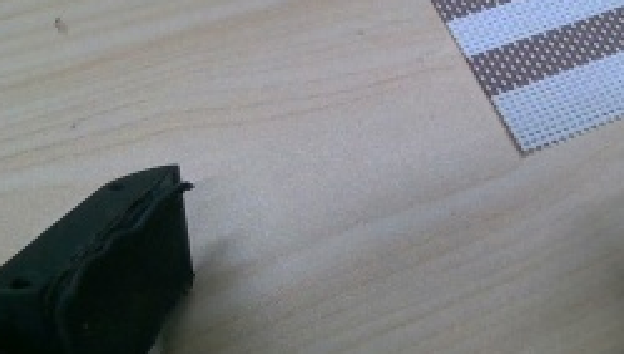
Operator: distance from camera to the spot at column 419, row 207?
Robot: 104 mm
Operator: Now determine: the spot at column 329, row 164 or the spot at column 46, row 249, which is farther from the camera?
Robot: The spot at column 329, row 164
Operator: Where along the depth axis is the spot at column 469, row 106, counting from the camera?
Robot: 113 mm
Operator: Depth to the spot at column 48, row 106, please.
Robot: 123 mm
Operator: Estimate the distance from the camera to the spot at column 484, row 267.
Robot: 98 mm
